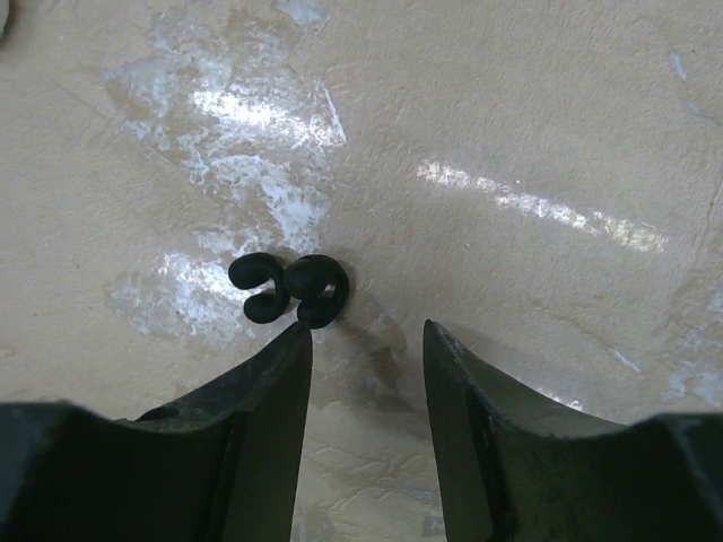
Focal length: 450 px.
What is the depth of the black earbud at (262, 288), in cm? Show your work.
Physical size ≈ 2.6 cm
Edges: (247, 254), (275, 318)
Apparent size = √((275 - 247)² + (318 - 254)²) = 70 px
Depth = focal length · physical size / apparent size = 450 · 2.6 / 70 = 16.7 cm
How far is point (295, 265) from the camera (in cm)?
15.6
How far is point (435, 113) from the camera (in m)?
0.15
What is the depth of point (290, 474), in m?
0.11
